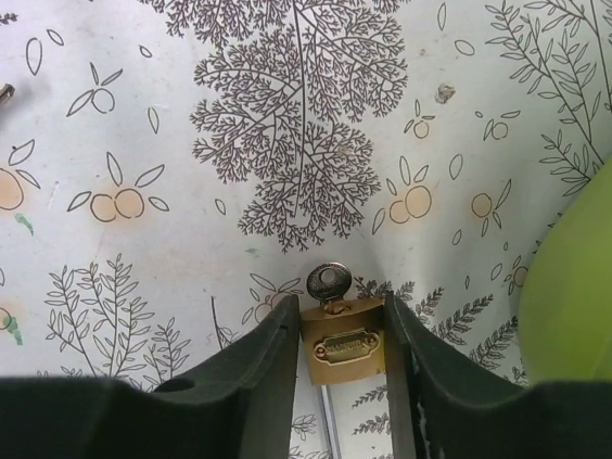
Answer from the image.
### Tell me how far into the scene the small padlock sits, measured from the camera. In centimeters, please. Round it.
15

